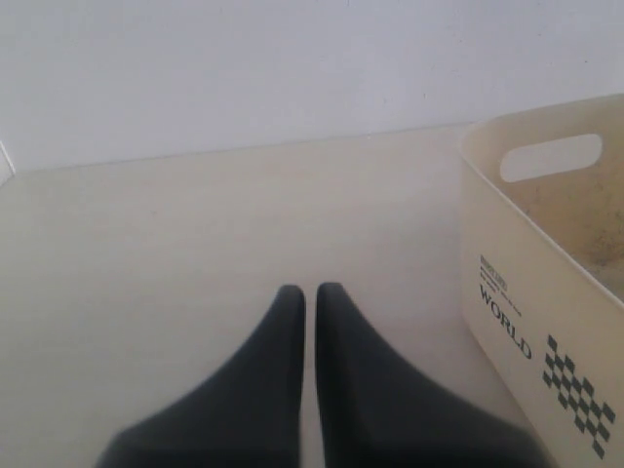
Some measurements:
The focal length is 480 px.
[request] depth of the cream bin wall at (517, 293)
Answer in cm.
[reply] I'd estimate 25.7 cm.
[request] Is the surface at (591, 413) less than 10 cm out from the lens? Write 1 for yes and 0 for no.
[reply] 0
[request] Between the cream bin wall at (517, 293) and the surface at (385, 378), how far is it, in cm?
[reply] Straight line: 20.7 cm.
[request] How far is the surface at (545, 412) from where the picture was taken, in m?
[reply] I'd say 0.260 m.
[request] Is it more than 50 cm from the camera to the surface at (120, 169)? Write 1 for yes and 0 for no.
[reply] 1
